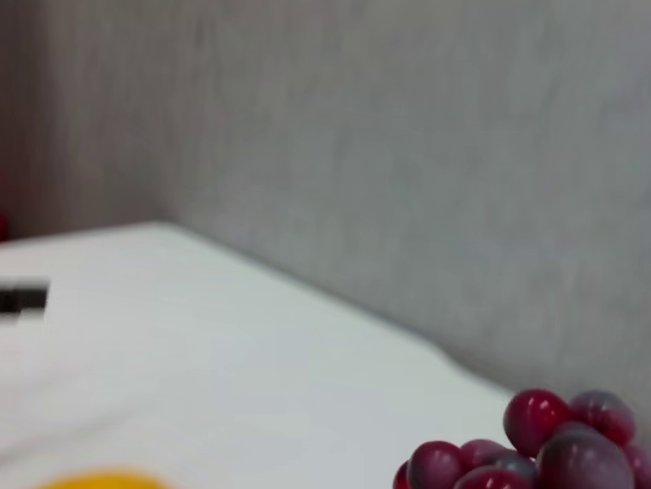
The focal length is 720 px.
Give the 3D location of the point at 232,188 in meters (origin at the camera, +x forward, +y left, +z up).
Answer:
(0.872, 0.112, 0.068)

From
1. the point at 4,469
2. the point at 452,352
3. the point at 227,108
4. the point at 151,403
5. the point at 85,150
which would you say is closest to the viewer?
the point at 4,469

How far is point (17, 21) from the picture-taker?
107.7cm

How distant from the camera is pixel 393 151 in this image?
71.7 centimetres

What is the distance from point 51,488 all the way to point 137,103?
64.2 cm

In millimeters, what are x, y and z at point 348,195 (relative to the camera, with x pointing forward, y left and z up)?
(763, -25, 52)

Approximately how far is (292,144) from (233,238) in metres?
0.159

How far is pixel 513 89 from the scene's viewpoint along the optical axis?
0.626 m

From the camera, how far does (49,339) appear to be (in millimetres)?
644

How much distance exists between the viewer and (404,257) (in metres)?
0.736

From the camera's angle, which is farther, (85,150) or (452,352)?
(85,150)

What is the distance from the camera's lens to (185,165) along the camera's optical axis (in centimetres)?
91.3

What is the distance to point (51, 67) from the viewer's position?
105.0 centimetres

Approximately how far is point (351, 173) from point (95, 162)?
17.81 inches

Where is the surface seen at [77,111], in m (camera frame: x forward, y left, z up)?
(1.031, 0.351, 0.189)

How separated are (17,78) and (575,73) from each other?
2.804 feet

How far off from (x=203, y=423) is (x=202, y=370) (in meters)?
0.085

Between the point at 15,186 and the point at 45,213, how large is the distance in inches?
3.50

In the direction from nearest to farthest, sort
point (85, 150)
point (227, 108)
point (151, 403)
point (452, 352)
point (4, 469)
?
1. point (4, 469)
2. point (151, 403)
3. point (452, 352)
4. point (227, 108)
5. point (85, 150)

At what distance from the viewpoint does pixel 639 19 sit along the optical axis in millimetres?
555

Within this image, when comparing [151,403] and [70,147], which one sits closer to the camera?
[151,403]

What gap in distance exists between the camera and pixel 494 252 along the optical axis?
0.672 meters
